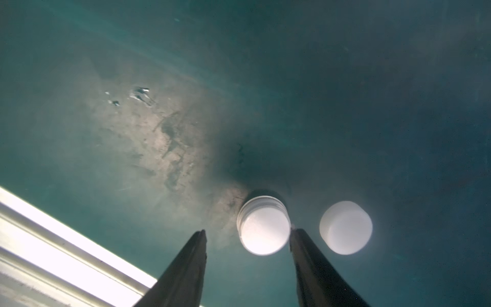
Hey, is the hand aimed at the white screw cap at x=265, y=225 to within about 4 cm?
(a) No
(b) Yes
b

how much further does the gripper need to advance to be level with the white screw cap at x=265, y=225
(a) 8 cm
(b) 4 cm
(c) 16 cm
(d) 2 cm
d

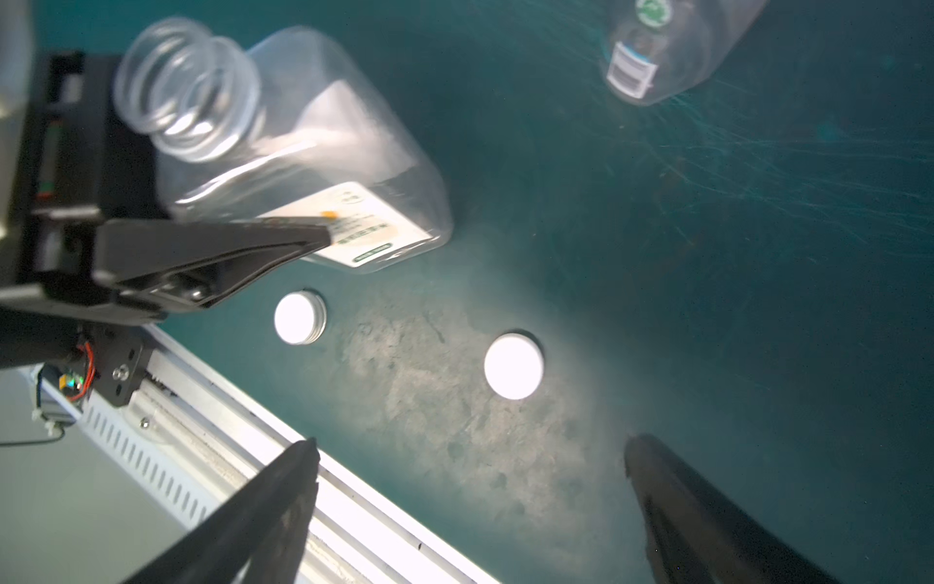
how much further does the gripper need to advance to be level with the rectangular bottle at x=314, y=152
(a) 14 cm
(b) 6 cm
b

